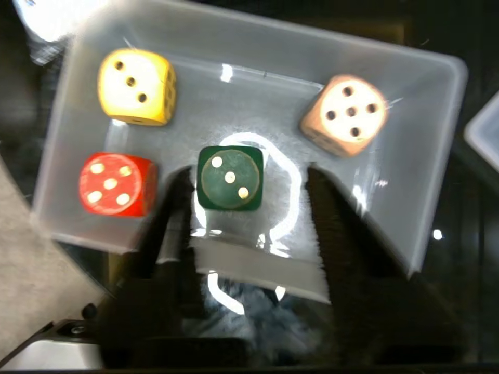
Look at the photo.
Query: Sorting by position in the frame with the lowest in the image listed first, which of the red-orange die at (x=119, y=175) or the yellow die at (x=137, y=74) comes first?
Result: The red-orange die
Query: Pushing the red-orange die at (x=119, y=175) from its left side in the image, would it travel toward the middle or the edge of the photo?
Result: The middle
